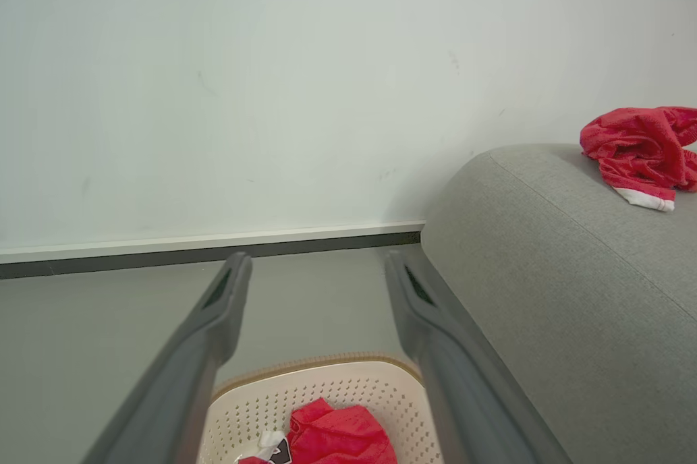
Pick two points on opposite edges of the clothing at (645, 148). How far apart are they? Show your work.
True size ≈ 12.9 cm
Endpoints: (632, 203), (655, 108)
Size in pixels = √((655 - 632)² + (203 - 108)²) = 98 px
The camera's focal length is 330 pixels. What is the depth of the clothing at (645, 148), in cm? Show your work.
Distance from the camera = focal length · true size / size in pixels = 330 · 12.9 / 98 = 43.4 cm
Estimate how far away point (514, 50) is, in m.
0.60
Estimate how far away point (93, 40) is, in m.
0.43
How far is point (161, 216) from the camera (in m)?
0.64
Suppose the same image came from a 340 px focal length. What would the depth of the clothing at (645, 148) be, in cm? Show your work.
Distance from the camera = focal length · true size / size in pixels = 340 · 12.9 / 98 = 44.8 cm
